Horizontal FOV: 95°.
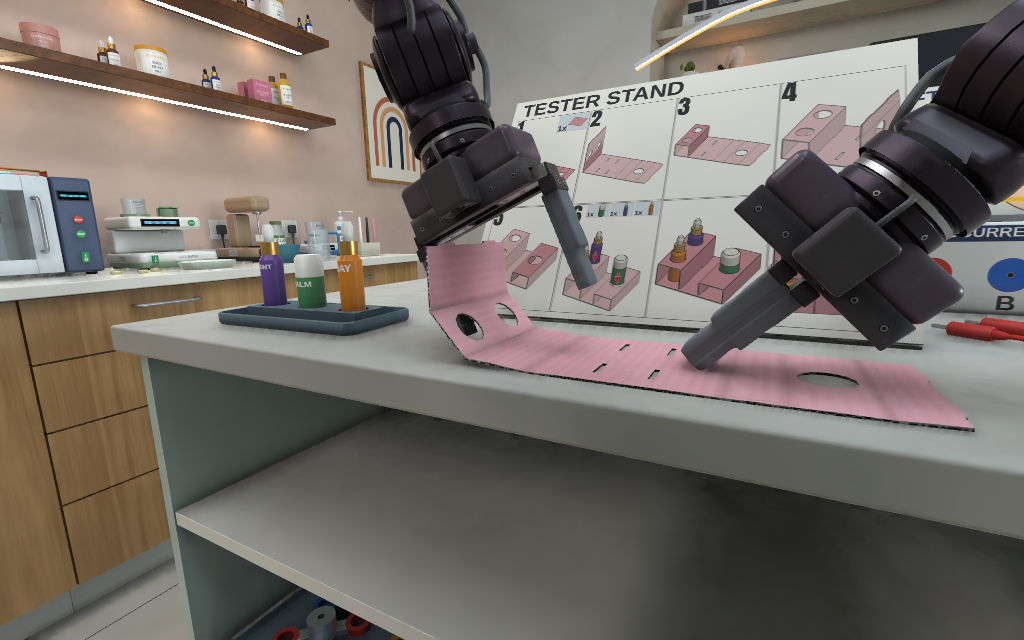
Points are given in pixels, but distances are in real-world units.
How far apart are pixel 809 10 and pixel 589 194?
260.9 cm

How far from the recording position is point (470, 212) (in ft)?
1.191

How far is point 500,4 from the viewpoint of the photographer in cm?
290.3

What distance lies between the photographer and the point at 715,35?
257.4 centimetres

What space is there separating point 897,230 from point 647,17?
2.821m

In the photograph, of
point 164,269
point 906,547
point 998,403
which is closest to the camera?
point 998,403

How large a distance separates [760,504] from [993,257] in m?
0.358

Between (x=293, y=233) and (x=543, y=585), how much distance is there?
2.249m

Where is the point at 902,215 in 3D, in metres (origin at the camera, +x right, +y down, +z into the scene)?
(0.195, -0.052, 0.236)

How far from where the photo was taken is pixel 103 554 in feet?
4.115

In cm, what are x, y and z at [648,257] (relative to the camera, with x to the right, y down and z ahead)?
(13.8, -6.3, 47.9)

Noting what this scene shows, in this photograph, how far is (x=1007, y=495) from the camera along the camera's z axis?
0.188 meters

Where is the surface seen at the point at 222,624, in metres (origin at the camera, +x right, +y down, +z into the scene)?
(-0.402, 0.423, 0.656)

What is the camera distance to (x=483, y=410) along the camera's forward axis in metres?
0.306

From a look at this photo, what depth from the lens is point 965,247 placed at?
49.0 cm

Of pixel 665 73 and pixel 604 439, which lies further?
pixel 665 73

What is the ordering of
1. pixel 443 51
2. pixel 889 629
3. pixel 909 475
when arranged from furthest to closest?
pixel 889 629 → pixel 443 51 → pixel 909 475

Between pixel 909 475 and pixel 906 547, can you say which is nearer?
pixel 909 475

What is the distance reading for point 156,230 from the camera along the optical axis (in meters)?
1.679

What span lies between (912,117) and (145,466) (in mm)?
1722

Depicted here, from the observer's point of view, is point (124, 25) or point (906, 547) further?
point (124, 25)

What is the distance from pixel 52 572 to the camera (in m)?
1.165

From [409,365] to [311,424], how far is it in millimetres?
500
